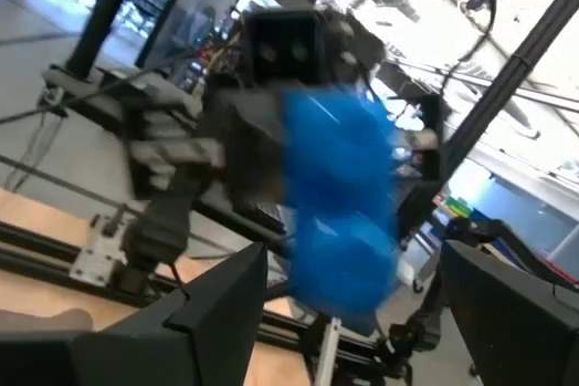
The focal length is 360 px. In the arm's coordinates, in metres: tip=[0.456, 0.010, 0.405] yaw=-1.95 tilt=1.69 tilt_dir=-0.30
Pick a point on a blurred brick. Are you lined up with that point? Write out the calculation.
Blurred brick: at (338, 209)
Going straight down, the gripper lands at: (351, 253)
Offset right in the image ≈ -0.012 m
Offset up in the image ≈ -0.003 m
Image right, in the arm's axes = (cos(yaw), sin(yaw)) = (cos(-1.95), sin(-1.95)) = (-0.370, -0.929)
Image up, in the arm's axes = (-sin(yaw), cos(yaw)) = (0.929, -0.370)
Move = offset right × image right + offset up × image up = -0.012 × (-0.370, -0.929) + (-0.003) × (0.929, -0.370) = (0.002, 0.012) m
New position = tip + move = (0.456, 0.010) + (0.002, 0.012) = (0.458, 0.022) m
Length of the move = √(0.002² + 0.012²) = 0.012 m
Lined up (within 0.02 m)? 0.012 < 0.02, so yes
